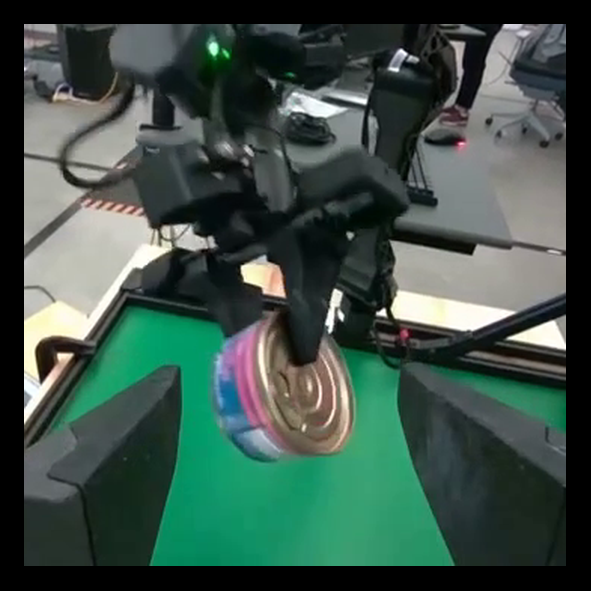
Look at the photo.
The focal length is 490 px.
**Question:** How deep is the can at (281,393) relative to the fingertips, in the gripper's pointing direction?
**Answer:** roughly 13.1 cm

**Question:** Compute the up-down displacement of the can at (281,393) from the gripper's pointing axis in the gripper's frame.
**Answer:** 8.1 cm down

